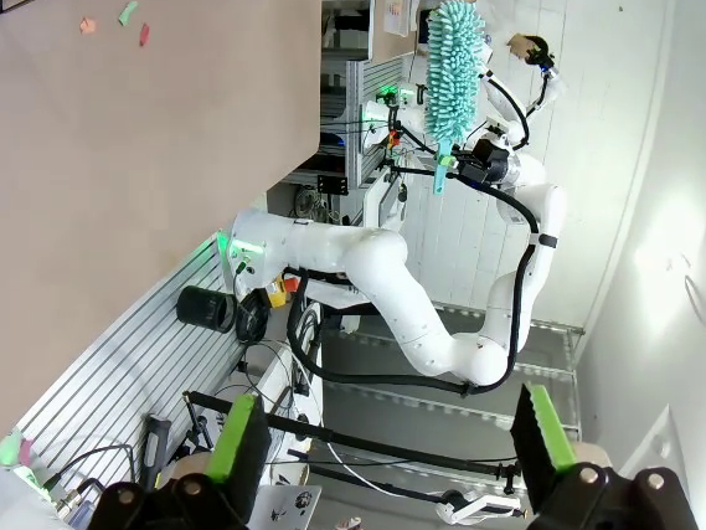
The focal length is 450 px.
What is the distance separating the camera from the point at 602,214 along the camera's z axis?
320.7cm

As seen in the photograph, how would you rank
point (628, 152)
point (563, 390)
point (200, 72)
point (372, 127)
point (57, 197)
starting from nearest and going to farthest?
point (57, 197) < point (200, 72) < point (372, 127) < point (628, 152) < point (563, 390)

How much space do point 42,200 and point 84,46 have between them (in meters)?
0.168

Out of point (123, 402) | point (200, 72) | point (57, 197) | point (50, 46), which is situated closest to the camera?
point (50, 46)

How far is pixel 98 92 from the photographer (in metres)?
0.412

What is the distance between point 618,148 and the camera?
9.639ft

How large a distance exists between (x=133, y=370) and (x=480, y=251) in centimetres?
334.7

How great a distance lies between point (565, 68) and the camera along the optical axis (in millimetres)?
2835

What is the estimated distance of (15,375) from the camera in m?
0.353

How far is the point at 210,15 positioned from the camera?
0.583m

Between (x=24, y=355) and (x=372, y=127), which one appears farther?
(x=372, y=127)

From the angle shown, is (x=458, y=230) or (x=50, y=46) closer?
(x=50, y=46)

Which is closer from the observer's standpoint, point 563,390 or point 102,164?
point 102,164

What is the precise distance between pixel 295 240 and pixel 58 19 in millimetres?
670

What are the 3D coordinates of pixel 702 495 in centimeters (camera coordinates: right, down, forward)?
(163.8, 104.8, 141.9)

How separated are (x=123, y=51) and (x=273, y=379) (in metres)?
1.032

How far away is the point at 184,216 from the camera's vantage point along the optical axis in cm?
63.1

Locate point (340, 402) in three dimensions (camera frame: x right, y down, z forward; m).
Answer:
(-0.091, 0.998, 3.140)

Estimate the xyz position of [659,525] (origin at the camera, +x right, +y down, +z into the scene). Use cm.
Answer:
(6.5, 5.4, 6.7)

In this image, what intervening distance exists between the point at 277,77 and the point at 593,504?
903mm

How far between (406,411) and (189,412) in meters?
2.377

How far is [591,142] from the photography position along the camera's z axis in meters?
2.998

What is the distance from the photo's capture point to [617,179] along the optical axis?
3041mm
